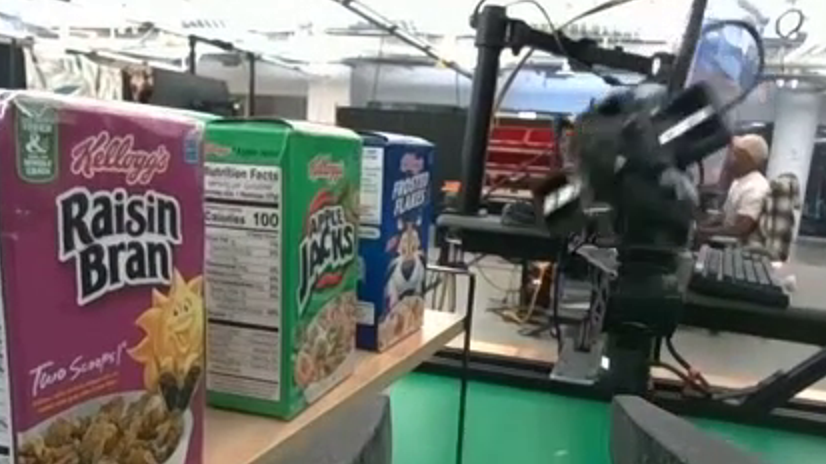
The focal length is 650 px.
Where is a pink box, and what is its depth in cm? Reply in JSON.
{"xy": [49, 325], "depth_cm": 15.7}
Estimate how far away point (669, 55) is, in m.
1.243
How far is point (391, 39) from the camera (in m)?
5.052
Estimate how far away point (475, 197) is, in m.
1.299
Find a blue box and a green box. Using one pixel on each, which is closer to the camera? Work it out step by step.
Blue box: at (395, 227), depth ~ 37.2 cm
Green box: at (281, 267), depth ~ 25.8 cm
Depths: 25.8 < 37.2
Answer: green box
